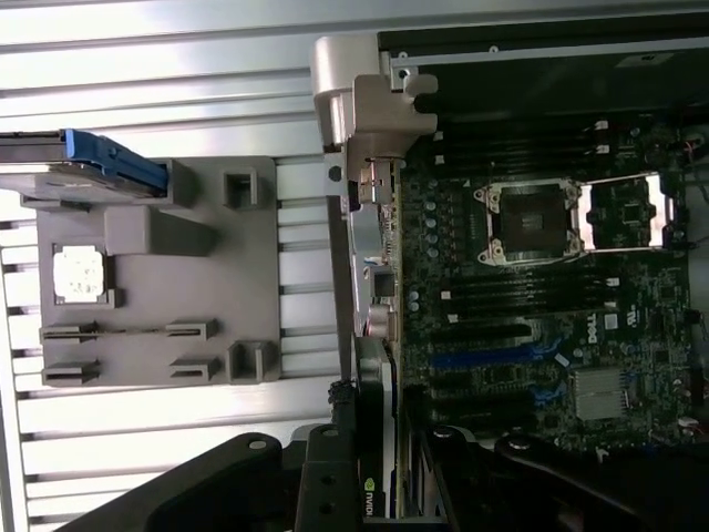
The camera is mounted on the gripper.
Say which is nearer to the lens: the gpu at column 378, row 427 or the point at column 622, row 113.
Comparing the gpu at column 378, row 427 with the point at column 622, row 113, the nearer to the camera is the gpu at column 378, row 427.
How far apart are the point at column 65, row 369 and the gpu at column 378, row 427 in real space, point to point?
Between the point at column 65, row 369 and the gpu at column 378, row 427, the distance is 351 millimeters.
Find the depth of the point at column 36, row 157.
The z-distance from the camera to the point at column 36, row 157 is 248 millimeters.
Distance, the point at column 684, row 145 to the point at column 622, row 113?
Taking depth into account, the point at column 684, row 145 and the point at column 622, row 113 are 63 millimeters apart.
Determine the distance from the point at column 667, row 68 to the point at column 36, row 157.
The direct distance between the point at column 667, row 68 and the point at column 36, row 157 works out to 404 millimeters.
Please tell me the depth of the point at column 667, row 68 as seen from the camera.
The point at column 667, row 68 appears at a camera distance of 291 millimeters.
How far from the point at column 571, row 155 is the point at column 83, row 493?
In the real scene, the point at column 83, row 493 and the point at column 571, row 155 are separated by 552 millimeters, point to point.
From this vantage point, how far off is the point at column 684, row 145?
The point at column 684, row 145 has a depth from the camera of 384 millimeters.
